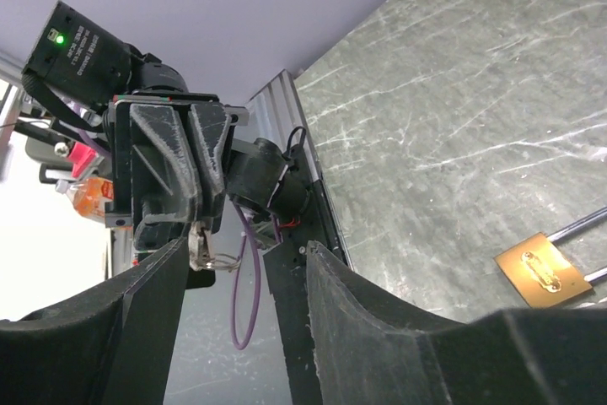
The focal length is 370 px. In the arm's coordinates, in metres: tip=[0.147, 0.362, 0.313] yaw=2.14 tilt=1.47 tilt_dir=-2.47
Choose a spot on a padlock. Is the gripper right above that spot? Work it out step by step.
Padlock: at (549, 282)
Spot straight below the gripper: (479, 346)
Offset right in the image ≈ 0.071 m
Offset up in the image ≈ 0.041 m
Image right, in the arm's axes = (cos(yaw), sin(yaw)) = (cos(2.14), sin(2.14)) = (-0.539, 0.842)
Image up, in the arm's axes = (-sin(yaw), cos(yaw)) = (-0.842, -0.539)
Move = offset right × image right + offset up × image up = 0.071 × (-0.539, 0.842) + 0.041 × (-0.842, -0.539) = (-0.073, 0.038) m
Goal = tip + move = (0.147, 0.362) + (-0.073, 0.038) = (0.074, 0.400) m
Distance to move = √((-0.073)² + 0.038²) = 0.082 m
Lined up (within 0.02 m)? 0.082 ≥ 0.02, so no
